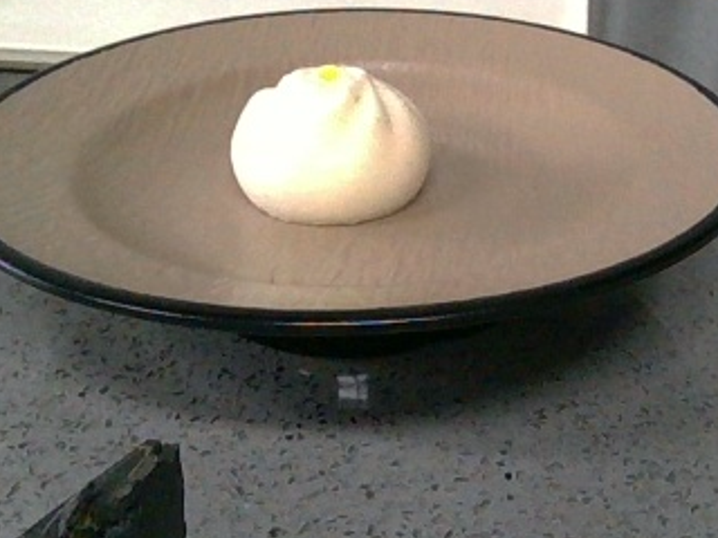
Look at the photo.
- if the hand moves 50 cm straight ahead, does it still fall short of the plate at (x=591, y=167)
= No
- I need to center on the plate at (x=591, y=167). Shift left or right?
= right
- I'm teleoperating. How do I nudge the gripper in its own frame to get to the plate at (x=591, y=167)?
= Right by 3.5 cm, down by 4.4 cm, forward by 18.5 cm
